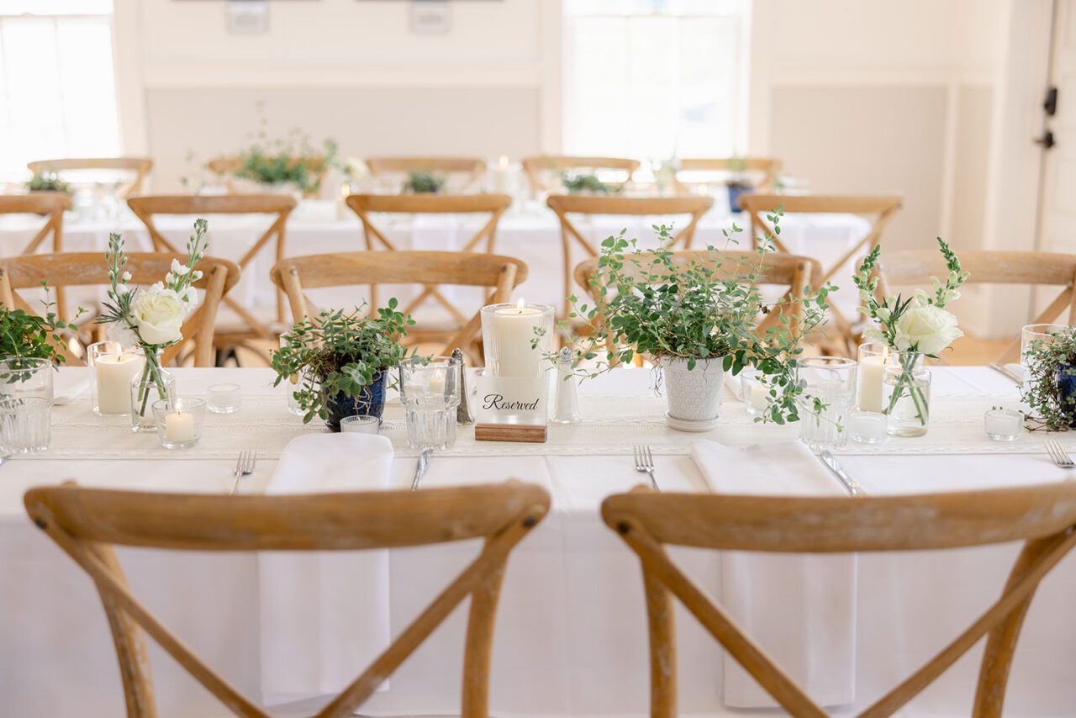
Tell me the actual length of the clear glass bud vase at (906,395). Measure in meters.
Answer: Approximately 0.123 m.
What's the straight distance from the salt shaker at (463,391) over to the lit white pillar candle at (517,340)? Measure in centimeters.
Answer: Approximately 11.1 cm.
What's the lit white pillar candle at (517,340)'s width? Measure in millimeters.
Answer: Approximately 69 mm.
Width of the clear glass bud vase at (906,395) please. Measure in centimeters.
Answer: Approximately 6.9 cm.
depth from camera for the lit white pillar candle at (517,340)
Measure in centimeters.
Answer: Approximately 260.7 cm.
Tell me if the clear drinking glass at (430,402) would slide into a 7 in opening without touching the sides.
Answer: Yes.
